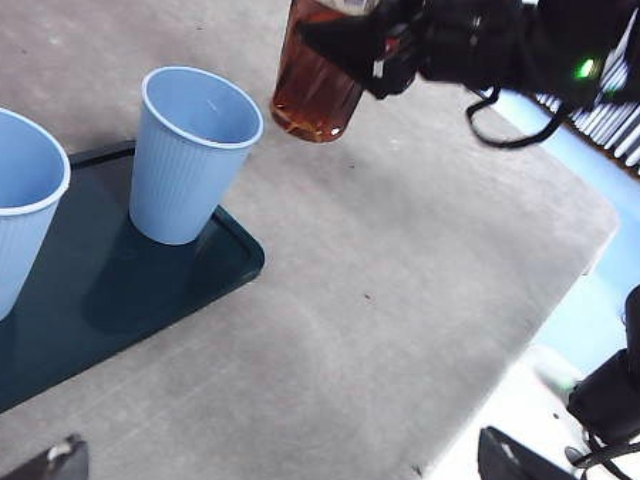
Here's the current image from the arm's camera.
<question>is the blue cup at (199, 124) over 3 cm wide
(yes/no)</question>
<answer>Yes.</answer>
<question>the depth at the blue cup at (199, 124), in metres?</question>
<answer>About 0.47 m.</answer>
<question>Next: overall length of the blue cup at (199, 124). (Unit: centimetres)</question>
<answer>About 12 cm.</answer>
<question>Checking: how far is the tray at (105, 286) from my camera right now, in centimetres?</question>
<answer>About 43 cm.</answer>
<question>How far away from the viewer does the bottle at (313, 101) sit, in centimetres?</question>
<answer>About 61 cm.</answer>
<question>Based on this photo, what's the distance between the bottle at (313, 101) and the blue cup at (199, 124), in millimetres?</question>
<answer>About 171 mm.</answer>
